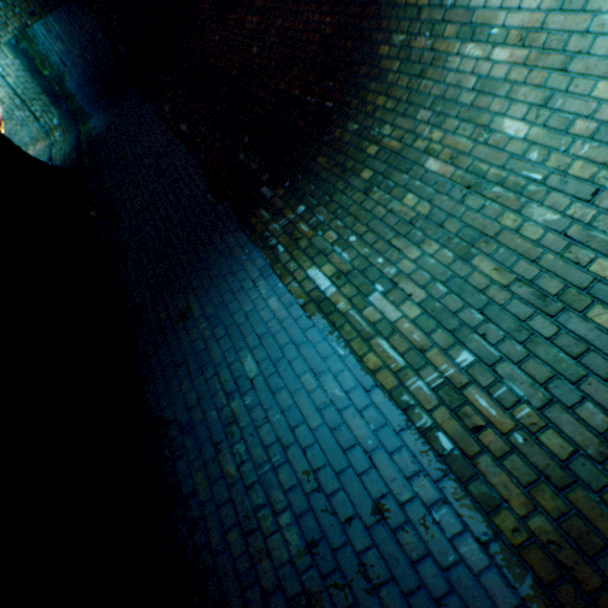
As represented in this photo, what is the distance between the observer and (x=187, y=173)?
5.84 metres

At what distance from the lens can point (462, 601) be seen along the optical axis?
1.64 m

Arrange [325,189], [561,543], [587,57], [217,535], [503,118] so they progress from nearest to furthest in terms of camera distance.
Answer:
[561,543]
[217,535]
[587,57]
[503,118]
[325,189]

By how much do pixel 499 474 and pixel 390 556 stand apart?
1.91ft

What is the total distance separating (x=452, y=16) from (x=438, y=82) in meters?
0.44

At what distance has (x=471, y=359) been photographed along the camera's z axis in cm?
232

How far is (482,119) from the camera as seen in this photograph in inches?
122

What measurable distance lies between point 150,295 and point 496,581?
3520 millimetres

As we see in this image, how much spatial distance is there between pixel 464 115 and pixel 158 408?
2902 mm

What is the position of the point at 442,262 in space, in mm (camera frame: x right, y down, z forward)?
(834, -235, 2816)

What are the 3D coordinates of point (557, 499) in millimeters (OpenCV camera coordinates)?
(991, 773, 1746)

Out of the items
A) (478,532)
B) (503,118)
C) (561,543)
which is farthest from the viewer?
(503,118)

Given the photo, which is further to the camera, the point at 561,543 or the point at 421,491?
the point at 421,491

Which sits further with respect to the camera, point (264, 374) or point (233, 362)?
point (233, 362)

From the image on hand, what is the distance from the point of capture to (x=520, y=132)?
9.30 feet

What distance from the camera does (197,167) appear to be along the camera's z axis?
5.81 m

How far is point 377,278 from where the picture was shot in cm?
303

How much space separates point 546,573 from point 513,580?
0.12 metres

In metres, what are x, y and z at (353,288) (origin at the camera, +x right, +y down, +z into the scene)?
(0.32, -0.09, 3.07)

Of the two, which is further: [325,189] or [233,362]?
[325,189]

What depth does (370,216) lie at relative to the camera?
3.47m

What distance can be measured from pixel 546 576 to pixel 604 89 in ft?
7.69

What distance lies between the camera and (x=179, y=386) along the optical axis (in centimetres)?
316
